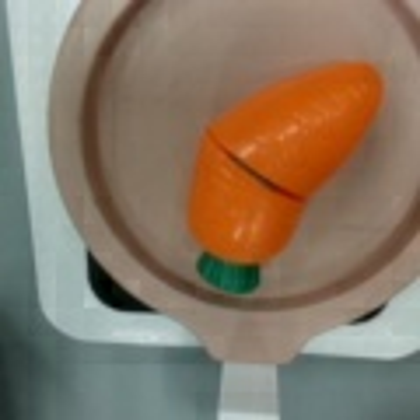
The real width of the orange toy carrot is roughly 3.1 cm.
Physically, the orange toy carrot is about 6.1 cm in length.
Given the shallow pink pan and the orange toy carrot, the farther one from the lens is the shallow pink pan.
